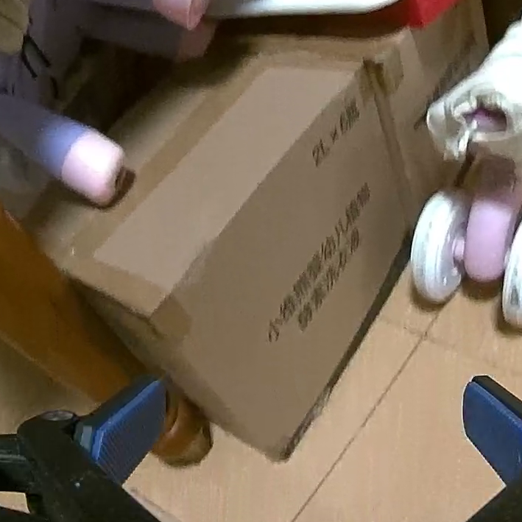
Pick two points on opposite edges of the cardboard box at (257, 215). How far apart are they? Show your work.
Actual size: about 39.5 cm
Edges: (142, 101), (366, 323)
Apparent size = sqrt((366 - 142)^2 + (323 - 101)^2) = 315 px
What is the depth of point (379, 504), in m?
0.549
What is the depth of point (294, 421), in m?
0.605
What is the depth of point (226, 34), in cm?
71.2
